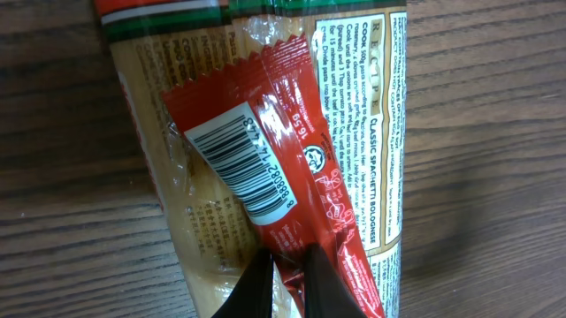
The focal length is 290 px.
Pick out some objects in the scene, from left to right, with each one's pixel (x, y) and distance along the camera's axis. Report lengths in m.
spaghetti pasta package: [155, 46]; 0.064 m
red snack packet: [258, 122]; 0.068 m
spaghetti pasta package: [357, 48]; 0.071 m

